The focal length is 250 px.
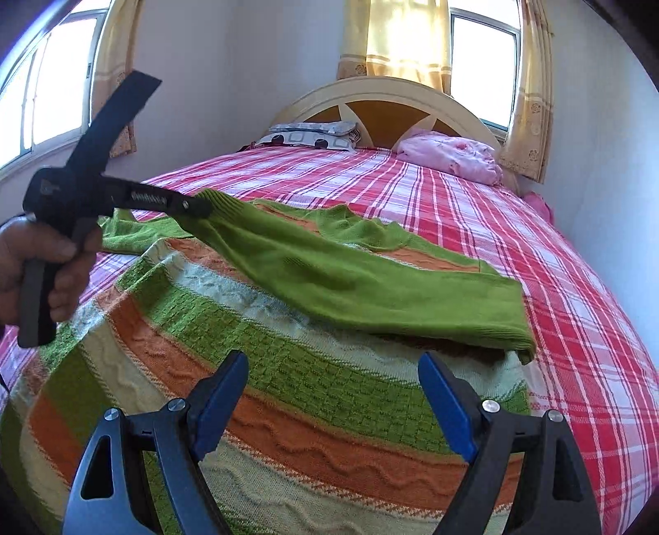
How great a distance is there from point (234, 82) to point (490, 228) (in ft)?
7.18

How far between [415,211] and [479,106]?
60.77 inches

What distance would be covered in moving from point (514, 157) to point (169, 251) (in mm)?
1748

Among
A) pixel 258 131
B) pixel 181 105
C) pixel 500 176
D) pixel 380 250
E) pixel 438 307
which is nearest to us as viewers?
pixel 438 307

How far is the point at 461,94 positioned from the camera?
1178 millimetres

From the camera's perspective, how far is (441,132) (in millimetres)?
1275

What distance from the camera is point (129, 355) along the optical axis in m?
0.13

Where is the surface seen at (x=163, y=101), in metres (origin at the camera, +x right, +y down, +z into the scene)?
(-1.144, -1.222, 1.086)

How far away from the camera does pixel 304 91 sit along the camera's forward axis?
1.45m

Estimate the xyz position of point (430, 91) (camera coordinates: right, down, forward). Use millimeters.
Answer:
(606, -1181, 1144)

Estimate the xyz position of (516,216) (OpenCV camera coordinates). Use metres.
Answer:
(0.534, -0.191, 0.576)

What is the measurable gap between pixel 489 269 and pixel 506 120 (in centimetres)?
171.9

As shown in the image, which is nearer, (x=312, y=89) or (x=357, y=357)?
(x=357, y=357)

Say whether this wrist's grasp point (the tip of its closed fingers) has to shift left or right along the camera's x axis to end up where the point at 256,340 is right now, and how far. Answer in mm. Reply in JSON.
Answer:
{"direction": "left", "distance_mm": 54}

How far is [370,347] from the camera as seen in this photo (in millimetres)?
174

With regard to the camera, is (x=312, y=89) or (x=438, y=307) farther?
(x=312, y=89)

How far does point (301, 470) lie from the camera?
9.7 centimetres

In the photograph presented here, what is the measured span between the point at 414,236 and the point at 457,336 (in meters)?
0.21

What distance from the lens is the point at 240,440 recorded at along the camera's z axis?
0.11 meters

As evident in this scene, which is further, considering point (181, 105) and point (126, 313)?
point (181, 105)

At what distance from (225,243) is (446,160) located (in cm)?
117.3

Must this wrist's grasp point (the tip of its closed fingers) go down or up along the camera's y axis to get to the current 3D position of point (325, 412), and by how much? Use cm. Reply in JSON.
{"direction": "down", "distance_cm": 3.7}

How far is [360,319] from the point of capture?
0.18m

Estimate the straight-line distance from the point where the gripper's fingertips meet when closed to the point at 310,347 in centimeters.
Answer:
4.4

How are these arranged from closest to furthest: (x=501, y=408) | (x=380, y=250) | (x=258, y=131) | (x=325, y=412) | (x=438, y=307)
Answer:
1. (x=501, y=408)
2. (x=325, y=412)
3. (x=438, y=307)
4. (x=380, y=250)
5. (x=258, y=131)

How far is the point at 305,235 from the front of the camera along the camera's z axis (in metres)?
0.23

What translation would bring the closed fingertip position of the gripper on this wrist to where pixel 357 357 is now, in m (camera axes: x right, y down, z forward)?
(0.016, 0.014, 0.037)
